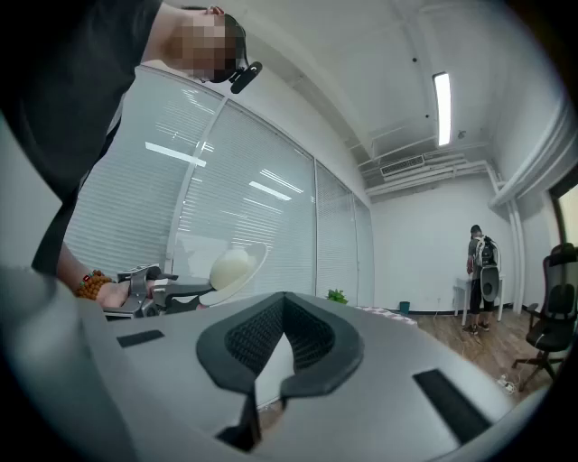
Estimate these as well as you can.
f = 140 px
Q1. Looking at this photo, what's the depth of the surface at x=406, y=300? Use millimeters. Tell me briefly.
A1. From the lens, the surface at x=406, y=300 is about 2115 millimeters away.

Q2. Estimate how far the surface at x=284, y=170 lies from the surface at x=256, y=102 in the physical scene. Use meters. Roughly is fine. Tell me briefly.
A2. distance from the surface at x=256, y=102 to the surface at x=284, y=170 is roughly 0.75 meters

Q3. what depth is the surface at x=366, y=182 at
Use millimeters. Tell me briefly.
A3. Looking through the camera, the surface at x=366, y=182 is about 3112 millimeters away.

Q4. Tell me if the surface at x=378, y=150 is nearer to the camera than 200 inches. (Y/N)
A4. Y

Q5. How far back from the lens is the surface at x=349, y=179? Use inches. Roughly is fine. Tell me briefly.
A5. The camera is separated from the surface at x=349, y=179 by 88 inches.

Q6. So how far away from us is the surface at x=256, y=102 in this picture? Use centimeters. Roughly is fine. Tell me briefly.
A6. In this image, the depth of the surface at x=256, y=102 is roughly 101 centimeters.

